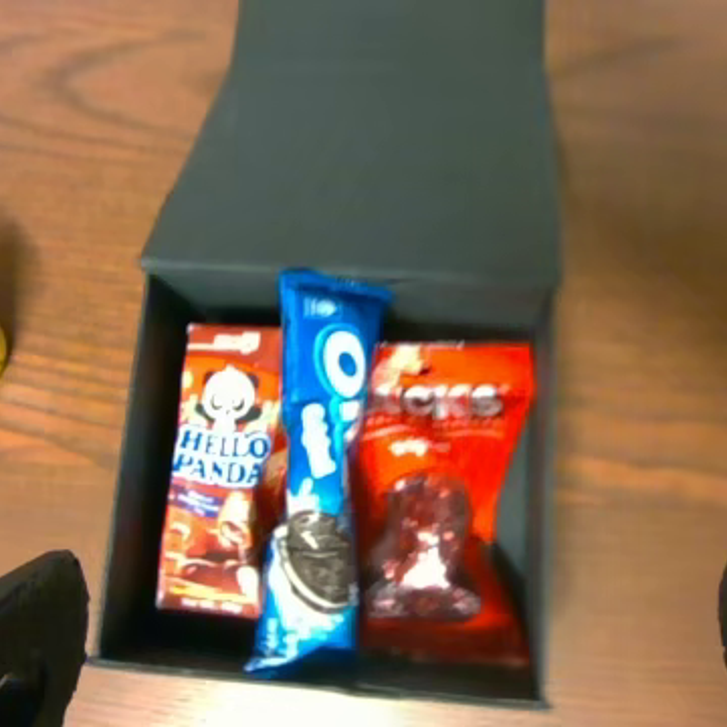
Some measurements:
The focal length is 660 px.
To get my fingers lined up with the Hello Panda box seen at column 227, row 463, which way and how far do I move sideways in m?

Measured sideways from the fingers, the position of the Hello Panda box seen at column 227, row 463 is 0.081 m left.

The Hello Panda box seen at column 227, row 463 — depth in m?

Along the camera's viewing axis, the Hello Panda box seen at column 227, row 463 is 0.315 m out.

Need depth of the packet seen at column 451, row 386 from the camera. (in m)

In camera coordinates, the packet seen at column 451, row 386 has a depth of 0.329 m.

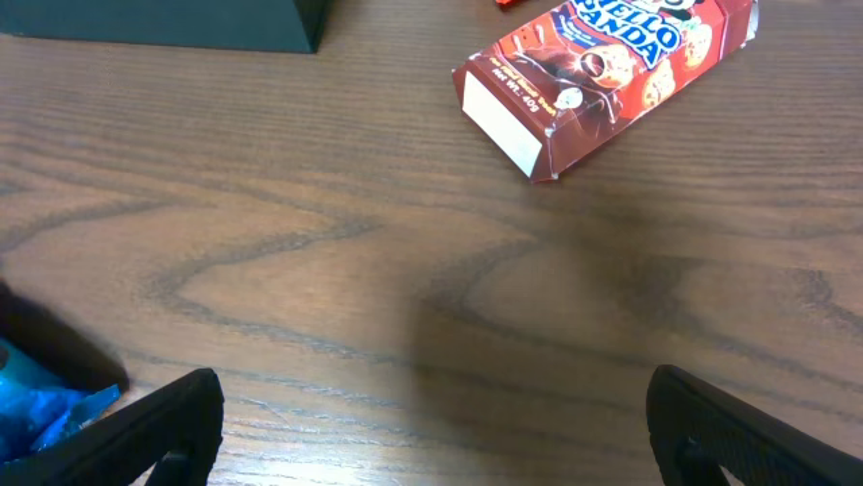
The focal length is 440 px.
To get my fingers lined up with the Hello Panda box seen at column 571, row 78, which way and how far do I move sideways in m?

Measured sideways from the fingers, the position of the Hello Panda box seen at column 571, row 78 is 0.065 m right.

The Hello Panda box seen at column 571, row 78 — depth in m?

Along the camera's viewing axis, the Hello Panda box seen at column 571, row 78 is 0.199 m out.

